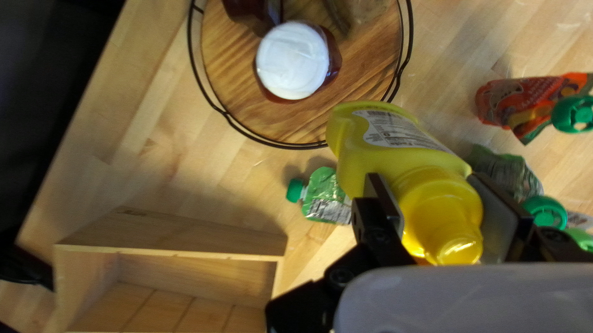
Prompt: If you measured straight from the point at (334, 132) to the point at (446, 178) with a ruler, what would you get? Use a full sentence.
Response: The point at (334, 132) and the point at (446, 178) sit about 0.106 m from each other.

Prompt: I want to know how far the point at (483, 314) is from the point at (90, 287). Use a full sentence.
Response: The Euclidean distance from the point at (483, 314) to the point at (90, 287) measures 0.487 m.

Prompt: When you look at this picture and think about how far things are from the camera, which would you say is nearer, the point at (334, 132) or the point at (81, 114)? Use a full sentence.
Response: Of the point at (334, 132) and the point at (81, 114), the shallower in depth is the point at (334, 132).

